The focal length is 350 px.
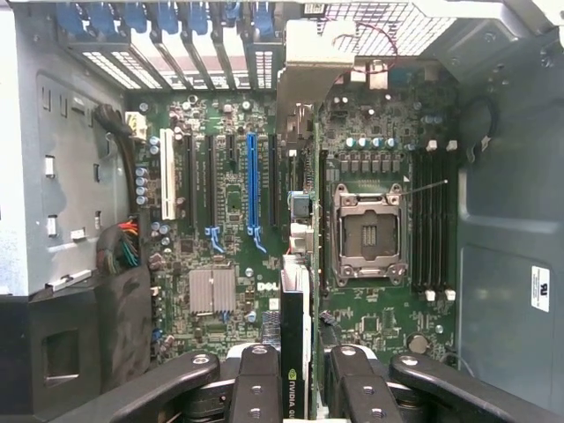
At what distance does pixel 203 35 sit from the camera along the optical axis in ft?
0.756

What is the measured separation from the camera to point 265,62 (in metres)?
0.267

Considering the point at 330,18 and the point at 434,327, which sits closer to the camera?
the point at 330,18

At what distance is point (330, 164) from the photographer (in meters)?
0.345

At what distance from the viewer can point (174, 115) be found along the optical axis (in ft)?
1.110

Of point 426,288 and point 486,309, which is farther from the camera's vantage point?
point 426,288

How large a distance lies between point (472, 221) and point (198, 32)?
0.948ft

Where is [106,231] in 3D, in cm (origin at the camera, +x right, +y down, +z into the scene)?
(-14.5, 1.3, 28.5)

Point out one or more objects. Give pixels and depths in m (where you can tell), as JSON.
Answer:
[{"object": "green motherboard", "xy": [230, 203], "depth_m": 0.344}, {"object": "gpu", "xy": [294, 303]}]

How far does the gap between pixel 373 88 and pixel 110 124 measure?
0.243 m

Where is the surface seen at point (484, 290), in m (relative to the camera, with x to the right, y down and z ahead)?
(0.184, 0.068, 0.311)

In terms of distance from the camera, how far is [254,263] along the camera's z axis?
0.348 metres

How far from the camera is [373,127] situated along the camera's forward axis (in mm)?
344

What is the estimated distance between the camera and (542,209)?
24.3 cm

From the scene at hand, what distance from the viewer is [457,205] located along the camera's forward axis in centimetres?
35.1

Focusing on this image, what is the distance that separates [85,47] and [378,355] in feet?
1.213

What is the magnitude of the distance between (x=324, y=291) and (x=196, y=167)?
0.581 ft

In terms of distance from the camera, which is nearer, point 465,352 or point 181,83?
point 181,83
